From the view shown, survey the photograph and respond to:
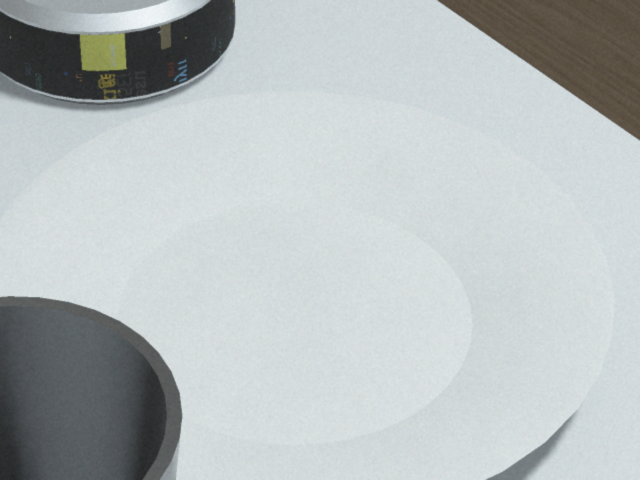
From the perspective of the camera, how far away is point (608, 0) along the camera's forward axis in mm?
2240

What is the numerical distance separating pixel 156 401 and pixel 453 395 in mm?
153

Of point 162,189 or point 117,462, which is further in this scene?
point 162,189

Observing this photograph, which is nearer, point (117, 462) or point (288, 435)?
point (117, 462)

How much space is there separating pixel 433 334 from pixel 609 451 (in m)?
0.061

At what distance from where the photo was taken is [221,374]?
55.5 centimetres

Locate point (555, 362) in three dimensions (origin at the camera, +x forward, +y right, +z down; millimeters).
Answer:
(547, 63, 33)

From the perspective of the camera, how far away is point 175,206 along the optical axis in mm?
604

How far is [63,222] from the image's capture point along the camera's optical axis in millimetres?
588

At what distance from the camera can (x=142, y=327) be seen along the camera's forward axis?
1.867ft

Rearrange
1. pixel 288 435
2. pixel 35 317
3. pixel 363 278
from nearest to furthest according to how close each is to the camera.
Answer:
1. pixel 35 317
2. pixel 288 435
3. pixel 363 278

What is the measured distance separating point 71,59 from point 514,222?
0.150 meters

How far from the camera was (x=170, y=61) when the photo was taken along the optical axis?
0.646 meters

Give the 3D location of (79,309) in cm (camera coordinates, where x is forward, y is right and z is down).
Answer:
(42.3, -5.0, 1.4)

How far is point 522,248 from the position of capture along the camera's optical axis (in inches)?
23.04

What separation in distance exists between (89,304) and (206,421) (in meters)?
0.054

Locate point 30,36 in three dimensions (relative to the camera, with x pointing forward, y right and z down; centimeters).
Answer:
(63.7, -9.0, -6.3)

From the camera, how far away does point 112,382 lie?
426 millimetres

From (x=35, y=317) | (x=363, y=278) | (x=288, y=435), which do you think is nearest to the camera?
(x=35, y=317)

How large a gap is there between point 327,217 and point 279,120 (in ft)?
0.125

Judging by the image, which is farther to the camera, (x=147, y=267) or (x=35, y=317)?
(x=147, y=267)

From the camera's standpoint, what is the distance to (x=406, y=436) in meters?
0.533

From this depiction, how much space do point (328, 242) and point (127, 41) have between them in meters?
0.095
